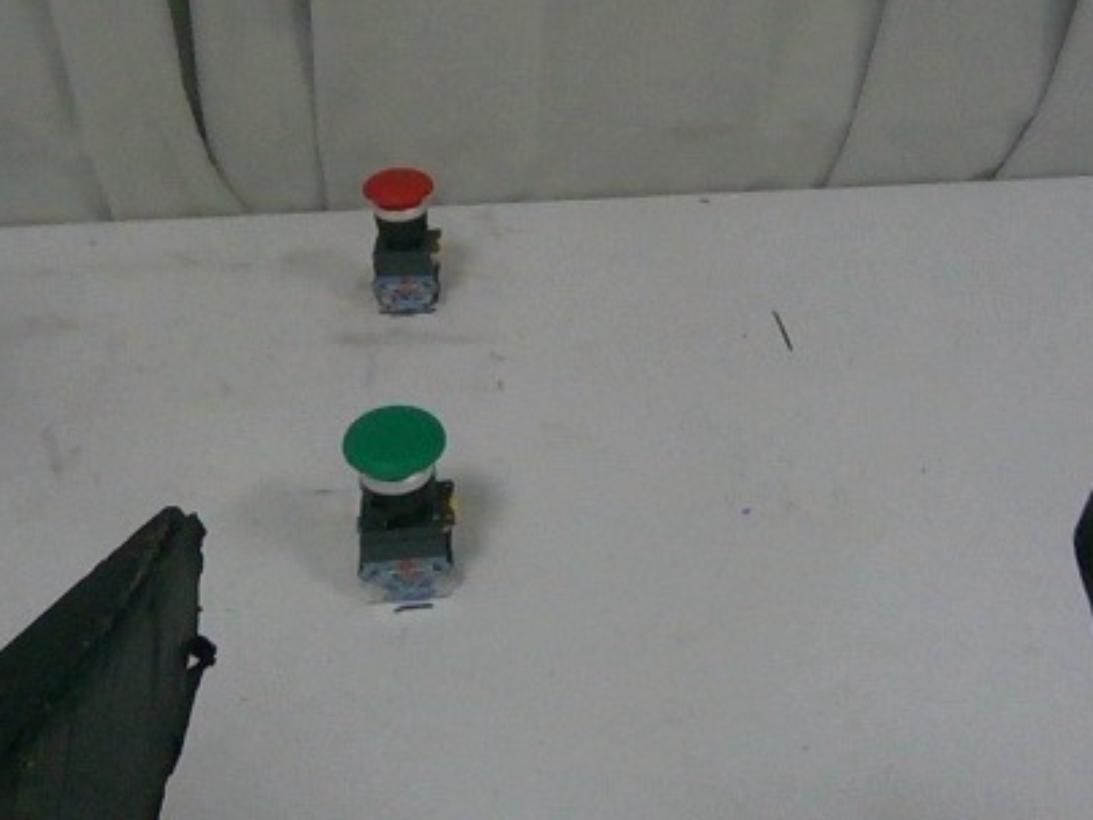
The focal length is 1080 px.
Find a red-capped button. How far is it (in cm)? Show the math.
Pixel: (396, 188)
Edges: (363, 189), (434, 189)
Apparent span = 434 − 363 = 71 px
Real span ≈ 3.8 cm
Depth = focal length × real span ÷ apparent span = 1080 × 3.8 ÷ 71 = 57.8 cm
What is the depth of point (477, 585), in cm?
43.4
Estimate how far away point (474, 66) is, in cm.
64.9
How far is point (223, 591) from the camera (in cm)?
43.5
